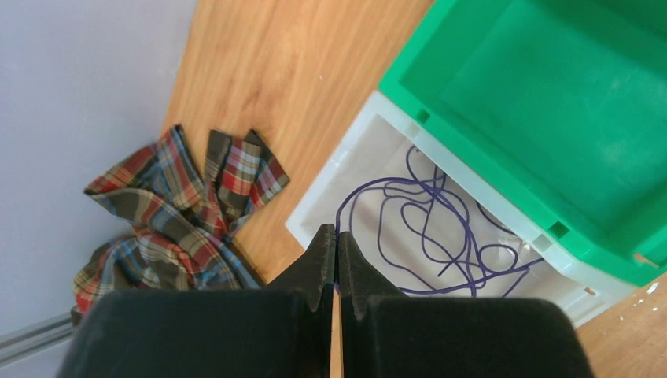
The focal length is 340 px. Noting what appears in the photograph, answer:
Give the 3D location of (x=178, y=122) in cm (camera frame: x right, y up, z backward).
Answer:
(-21.0, 9.1, -43.9)

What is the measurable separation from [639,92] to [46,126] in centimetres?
51.7

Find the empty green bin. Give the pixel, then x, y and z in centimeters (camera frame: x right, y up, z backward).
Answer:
(550, 102), at (13.9, 5.9, -22.0)

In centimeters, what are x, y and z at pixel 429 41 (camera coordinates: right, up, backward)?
(4.9, 8.3, -18.5)

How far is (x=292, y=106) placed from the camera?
33.7 centimetres

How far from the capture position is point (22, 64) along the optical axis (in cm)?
31.4

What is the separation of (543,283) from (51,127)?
1.602ft

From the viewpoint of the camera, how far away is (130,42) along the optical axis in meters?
0.368

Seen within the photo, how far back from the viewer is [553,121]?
221mm

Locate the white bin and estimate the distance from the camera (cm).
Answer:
(330, 169), 22.8 cm

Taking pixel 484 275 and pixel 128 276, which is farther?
pixel 128 276

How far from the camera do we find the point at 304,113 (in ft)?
1.084

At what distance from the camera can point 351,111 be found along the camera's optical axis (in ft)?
0.994

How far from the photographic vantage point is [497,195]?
0.175m

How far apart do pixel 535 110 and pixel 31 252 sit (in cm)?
58.8

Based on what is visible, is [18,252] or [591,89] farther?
[18,252]

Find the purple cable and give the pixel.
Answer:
(393, 180)

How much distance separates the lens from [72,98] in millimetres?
361

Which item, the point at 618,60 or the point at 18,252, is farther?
the point at 18,252

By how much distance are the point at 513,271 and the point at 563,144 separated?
94 mm
